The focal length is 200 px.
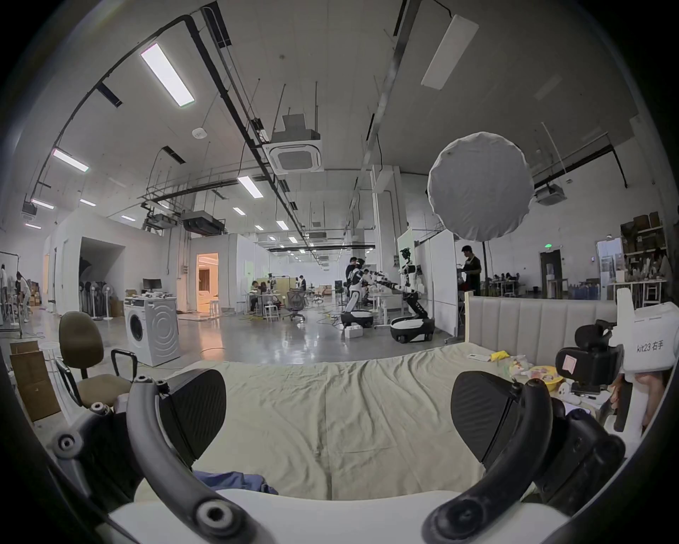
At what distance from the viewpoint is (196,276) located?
647.1 centimetres

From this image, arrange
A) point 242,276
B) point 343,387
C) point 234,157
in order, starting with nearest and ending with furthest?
point 343,387, point 234,157, point 242,276

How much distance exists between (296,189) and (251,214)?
2.159 meters

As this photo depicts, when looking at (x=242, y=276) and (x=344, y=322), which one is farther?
(x=242, y=276)

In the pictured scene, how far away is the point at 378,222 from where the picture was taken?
257.15 inches

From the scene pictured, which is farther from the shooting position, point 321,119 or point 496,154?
point 321,119

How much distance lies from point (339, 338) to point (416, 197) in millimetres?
6295

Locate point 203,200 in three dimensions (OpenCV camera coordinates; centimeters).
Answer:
(-518.9, -276.4, 621.3)

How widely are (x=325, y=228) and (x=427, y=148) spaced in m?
5.164

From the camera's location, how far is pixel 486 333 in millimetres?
1084

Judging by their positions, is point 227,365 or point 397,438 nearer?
point 397,438

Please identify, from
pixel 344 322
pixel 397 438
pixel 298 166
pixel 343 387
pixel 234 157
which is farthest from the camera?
pixel 234 157

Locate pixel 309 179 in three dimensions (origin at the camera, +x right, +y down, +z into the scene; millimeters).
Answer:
(-1166, -3662, 7264)

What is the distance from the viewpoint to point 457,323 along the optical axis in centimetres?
270.9

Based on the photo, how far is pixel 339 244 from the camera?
8239 millimetres

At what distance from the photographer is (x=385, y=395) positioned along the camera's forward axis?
29.99 inches

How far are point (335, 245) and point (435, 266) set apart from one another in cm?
519.4

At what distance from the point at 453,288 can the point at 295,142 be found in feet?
11.399

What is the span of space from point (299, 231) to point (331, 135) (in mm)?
4028

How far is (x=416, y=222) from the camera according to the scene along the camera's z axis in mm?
7180

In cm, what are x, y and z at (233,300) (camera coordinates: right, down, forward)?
(-384.6, 101.1, 660.5)

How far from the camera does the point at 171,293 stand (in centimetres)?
564.5

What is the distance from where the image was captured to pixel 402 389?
79.8cm
